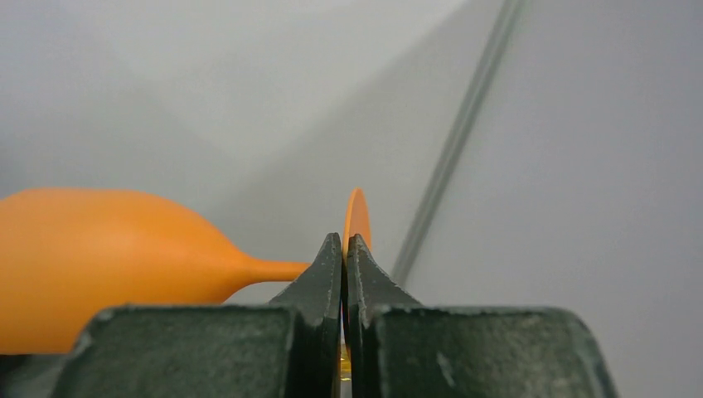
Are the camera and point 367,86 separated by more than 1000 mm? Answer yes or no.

No.

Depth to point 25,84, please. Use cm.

54.6 cm.

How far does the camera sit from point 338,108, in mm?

647 mm.

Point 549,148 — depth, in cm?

50.9 cm.

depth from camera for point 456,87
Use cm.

66.7 cm.

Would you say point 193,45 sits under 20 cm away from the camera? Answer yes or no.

No.

